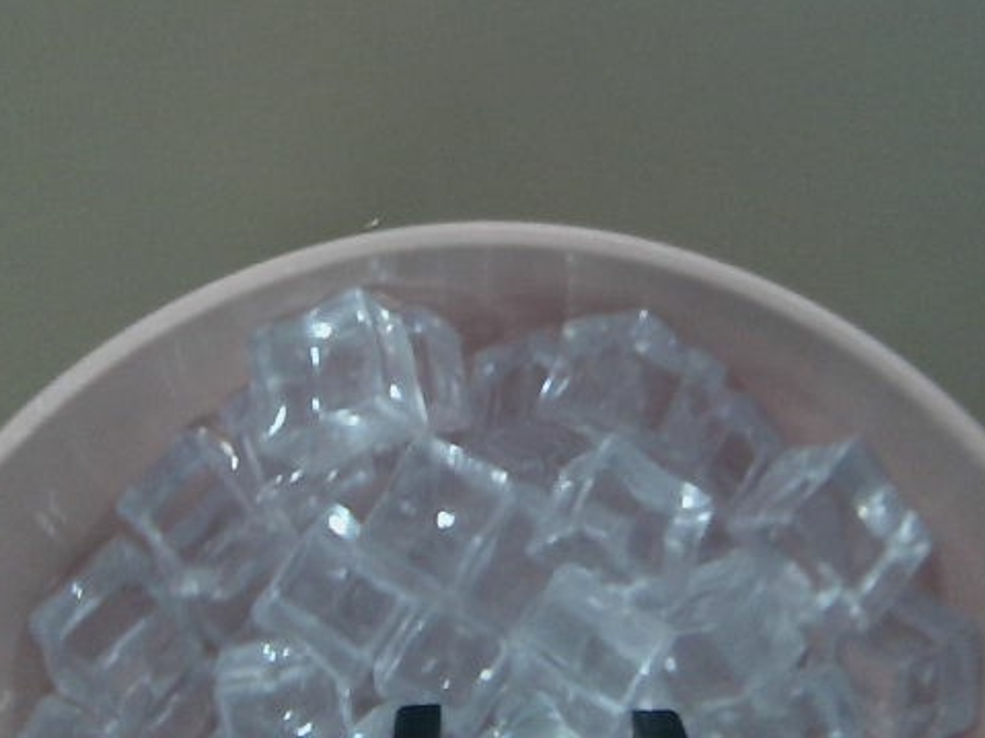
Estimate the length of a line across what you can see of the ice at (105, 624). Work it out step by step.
Physical span ≈ 2.7 cm
Edge pixels: (66, 583), (167, 691)
Span in the image = √((167 - 66)² + (691 - 583)²) = 148 px
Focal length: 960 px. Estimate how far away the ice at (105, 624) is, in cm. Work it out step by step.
Distance = focal length · physical span / span in the image = 960 · 2.7 / 148 = 17.5 cm
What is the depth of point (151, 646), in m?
0.17
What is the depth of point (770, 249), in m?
0.23
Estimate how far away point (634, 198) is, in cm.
23.7
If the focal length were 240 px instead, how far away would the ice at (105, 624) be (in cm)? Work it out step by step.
Distance = focal length · physical span / span in the image = 240 · 2.7 / 148 = 4.4 cm
